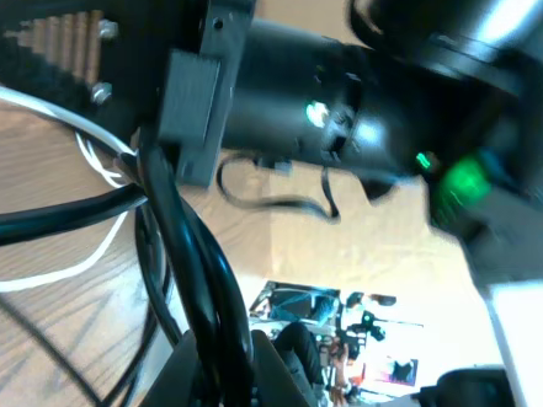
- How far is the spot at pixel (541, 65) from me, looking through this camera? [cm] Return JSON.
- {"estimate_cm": 15.6}
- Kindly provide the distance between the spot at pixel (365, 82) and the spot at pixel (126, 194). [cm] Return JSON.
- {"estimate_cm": 11.0}
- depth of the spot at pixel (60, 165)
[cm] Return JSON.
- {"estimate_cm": 33.4}
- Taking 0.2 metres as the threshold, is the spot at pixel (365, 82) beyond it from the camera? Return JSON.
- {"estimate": false}
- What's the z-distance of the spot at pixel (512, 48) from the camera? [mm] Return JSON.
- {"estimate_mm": 152}
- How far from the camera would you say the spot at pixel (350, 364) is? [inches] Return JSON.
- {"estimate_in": 106.4}
